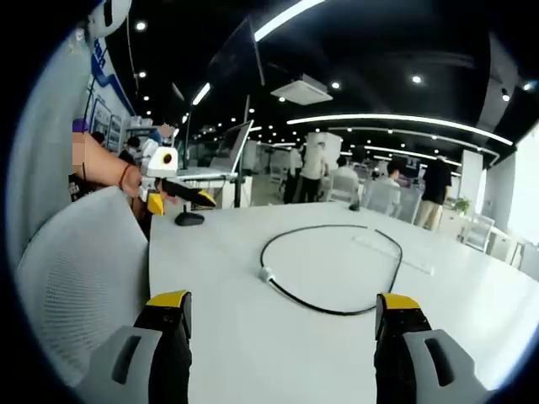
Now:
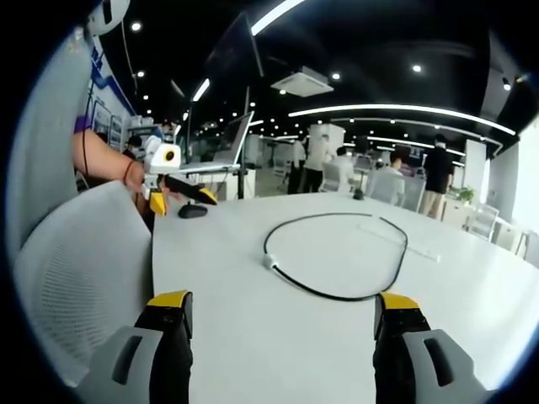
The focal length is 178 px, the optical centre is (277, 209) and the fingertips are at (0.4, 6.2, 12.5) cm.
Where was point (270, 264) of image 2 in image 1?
[267, 277]
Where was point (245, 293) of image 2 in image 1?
[241, 305]
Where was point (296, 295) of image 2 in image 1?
[291, 308]
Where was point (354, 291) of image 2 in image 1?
[350, 305]
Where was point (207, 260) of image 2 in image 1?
[204, 270]
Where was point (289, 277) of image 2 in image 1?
[285, 291]
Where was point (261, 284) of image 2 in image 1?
[257, 296]
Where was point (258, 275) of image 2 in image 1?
[254, 287]
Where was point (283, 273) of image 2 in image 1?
[279, 287]
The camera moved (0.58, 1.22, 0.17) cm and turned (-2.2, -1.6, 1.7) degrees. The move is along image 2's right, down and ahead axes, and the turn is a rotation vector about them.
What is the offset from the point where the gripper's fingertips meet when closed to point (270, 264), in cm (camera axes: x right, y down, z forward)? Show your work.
Match in image 1: (267, 277)
Lens distortion: small
Corrected for the turn = (267, 277) rotated by (2.2, 1.6, -1.7) degrees = (274, 269)
Disparity in y = 269 - 264 = 5 px, too small to triangulate
Estimated depth ≈ 30.6 cm
Right of the camera ≈ -1.2 cm
Down from the camera ≈ 9.7 cm
Offset = (right, down, depth) - fingertips = (-1.2, 9.7, 30.6) - (0.4, 6.2, 12.5) = (-1.6, 3.5, 18.1) cm
Between the fingers? no
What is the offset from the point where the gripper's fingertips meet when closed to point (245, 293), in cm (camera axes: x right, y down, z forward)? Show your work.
Match in image 1: (241, 305)
Lens distortion: too large to triangulate
Estimated depth ≈ 24.2 cm
Right of the camera ≈ -4.8 cm
Down from the camera ≈ 12.5 cm
Offset = (right, down, depth) - fingertips = (-4.8, 12.5, 24.2) - (0.4, 6.2, 12.5) = (-5.2, 6.3, 11.7) cm
Between the fingers? no
